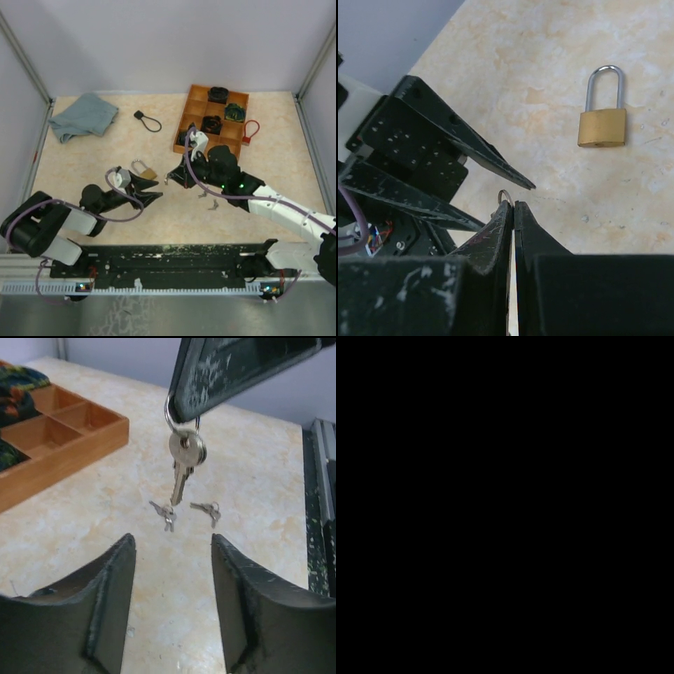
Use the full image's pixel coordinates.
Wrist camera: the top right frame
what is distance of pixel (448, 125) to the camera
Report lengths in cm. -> 20.9 centimetres
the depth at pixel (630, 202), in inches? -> 11.8 inches
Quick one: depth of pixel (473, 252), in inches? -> 3.2 inches
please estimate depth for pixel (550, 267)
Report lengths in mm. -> 33 millimetres
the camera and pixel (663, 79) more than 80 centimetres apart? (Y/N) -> N
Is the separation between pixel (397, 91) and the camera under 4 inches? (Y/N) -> N
